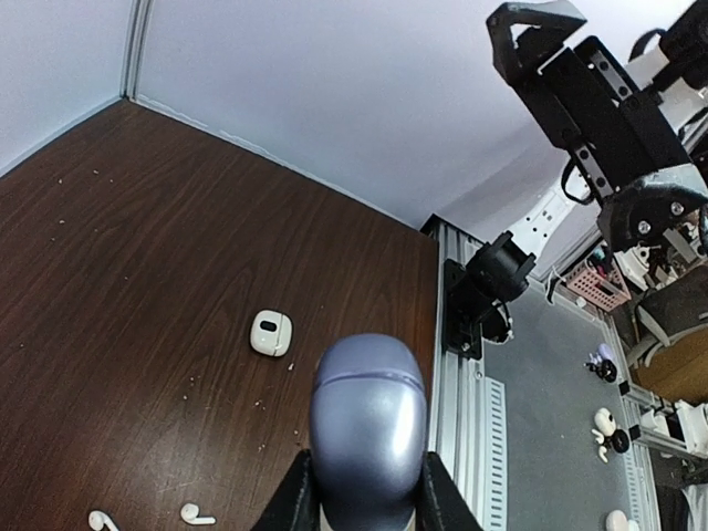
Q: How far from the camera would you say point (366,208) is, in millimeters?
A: 669 mm from the camera.
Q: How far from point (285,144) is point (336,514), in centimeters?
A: About 69.6 cm, straight-line.
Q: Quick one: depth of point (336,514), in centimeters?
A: 7.5 cm.
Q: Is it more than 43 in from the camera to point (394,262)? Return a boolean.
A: False
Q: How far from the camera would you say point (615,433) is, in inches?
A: About 21.5 in.
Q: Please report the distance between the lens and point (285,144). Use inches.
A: About 26.8 in from the camera.
